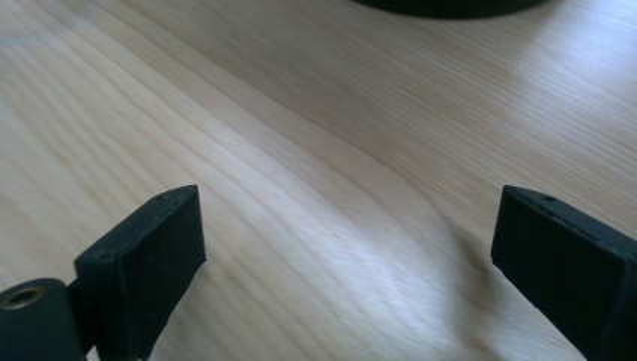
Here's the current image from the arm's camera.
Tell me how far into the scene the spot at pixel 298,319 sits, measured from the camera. 4.0 inches
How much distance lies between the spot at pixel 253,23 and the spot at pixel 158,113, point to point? 2.7 inches
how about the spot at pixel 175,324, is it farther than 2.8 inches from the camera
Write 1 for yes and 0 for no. 1
